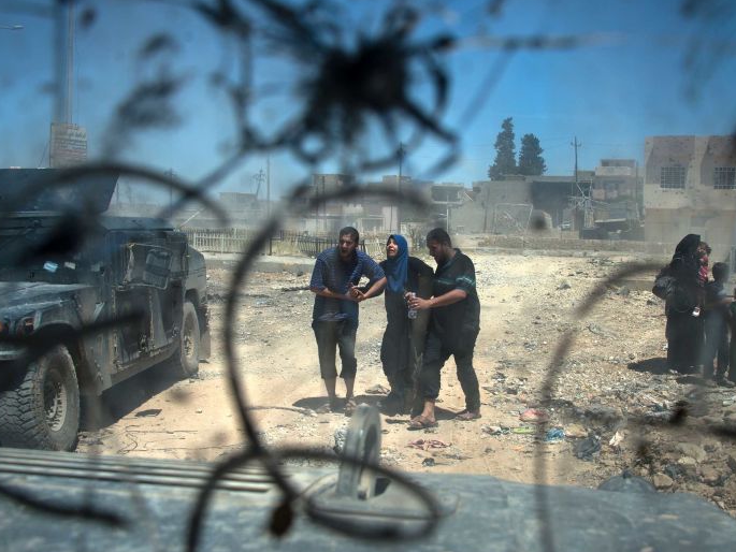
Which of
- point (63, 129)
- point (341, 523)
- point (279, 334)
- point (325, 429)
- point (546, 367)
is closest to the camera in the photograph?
point (341, 523)

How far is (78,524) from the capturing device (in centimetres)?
205

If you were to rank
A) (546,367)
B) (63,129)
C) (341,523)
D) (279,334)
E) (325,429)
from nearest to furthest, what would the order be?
(341,523), (63,129), (325,429), (546,367), (279,334)

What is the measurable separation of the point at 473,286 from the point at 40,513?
4653 mm

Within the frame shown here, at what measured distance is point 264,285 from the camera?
17.4m

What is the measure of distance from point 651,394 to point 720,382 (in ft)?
2.30

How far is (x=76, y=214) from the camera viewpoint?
3506mm

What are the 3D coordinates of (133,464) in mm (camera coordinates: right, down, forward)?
(-768, 619, 2517)

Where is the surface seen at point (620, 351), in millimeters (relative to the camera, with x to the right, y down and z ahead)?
(3320, 996, 9722)

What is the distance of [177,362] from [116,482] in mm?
6324

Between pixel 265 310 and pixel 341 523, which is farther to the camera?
pixel 265 310

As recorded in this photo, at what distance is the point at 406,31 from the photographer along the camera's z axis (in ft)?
6.48

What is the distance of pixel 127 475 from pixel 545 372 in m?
7.06

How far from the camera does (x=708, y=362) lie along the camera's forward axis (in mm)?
7682

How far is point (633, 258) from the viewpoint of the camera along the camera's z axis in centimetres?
1954

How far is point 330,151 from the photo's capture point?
2.09 metres

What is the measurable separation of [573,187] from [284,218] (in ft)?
117

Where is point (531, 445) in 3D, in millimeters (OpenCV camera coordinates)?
(1330, 1376, 6068)

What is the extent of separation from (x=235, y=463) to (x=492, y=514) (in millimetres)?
726

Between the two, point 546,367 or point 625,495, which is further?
point 546,367

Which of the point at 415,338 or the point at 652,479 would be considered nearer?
the point at 652,479

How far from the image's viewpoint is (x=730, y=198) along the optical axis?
1535cm

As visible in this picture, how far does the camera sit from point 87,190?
3.24 meters
